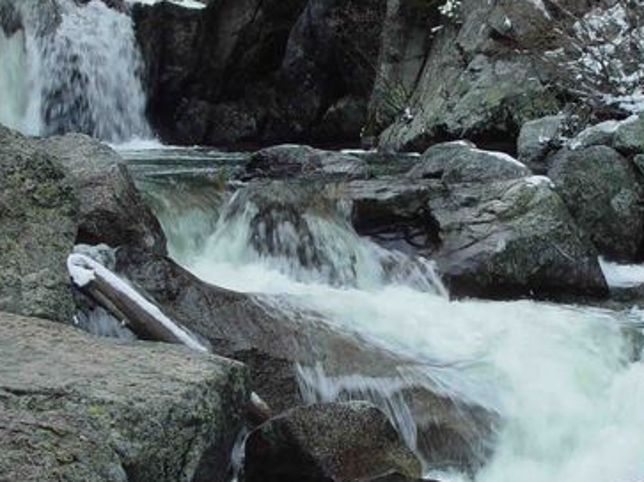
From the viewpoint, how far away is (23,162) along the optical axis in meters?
7.29

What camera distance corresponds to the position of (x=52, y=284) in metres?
6.60

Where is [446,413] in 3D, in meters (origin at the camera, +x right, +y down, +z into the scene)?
(0.97, 1.35, 7.33)

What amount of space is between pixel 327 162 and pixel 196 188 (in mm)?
2661

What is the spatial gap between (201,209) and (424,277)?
257 centimetres

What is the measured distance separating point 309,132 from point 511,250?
463 inches

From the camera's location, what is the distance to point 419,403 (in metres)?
7.40

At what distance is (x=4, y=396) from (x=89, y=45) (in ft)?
47.4

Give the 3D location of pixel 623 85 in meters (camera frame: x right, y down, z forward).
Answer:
(4.32, -2.23, 13.42)

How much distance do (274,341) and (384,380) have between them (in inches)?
38.0

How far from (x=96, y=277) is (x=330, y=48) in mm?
13796

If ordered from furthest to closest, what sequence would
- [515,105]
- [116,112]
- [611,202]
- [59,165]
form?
[116,112] > [515,105] > [611,202] > [59,165]

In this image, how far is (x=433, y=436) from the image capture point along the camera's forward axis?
23.4 feet

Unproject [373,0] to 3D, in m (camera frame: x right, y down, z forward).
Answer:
(1.06, -4.93, 19.43)

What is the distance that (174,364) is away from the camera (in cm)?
491

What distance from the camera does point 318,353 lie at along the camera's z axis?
25.7 feet

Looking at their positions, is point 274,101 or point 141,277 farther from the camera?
point 274,101

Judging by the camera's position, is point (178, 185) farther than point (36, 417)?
Yes

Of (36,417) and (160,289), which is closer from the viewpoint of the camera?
(36,417)

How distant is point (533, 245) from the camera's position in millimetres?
9795

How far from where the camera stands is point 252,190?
34.3ft

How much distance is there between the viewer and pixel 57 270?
6.73 meters

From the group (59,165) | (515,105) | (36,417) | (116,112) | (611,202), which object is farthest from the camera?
(116,112)
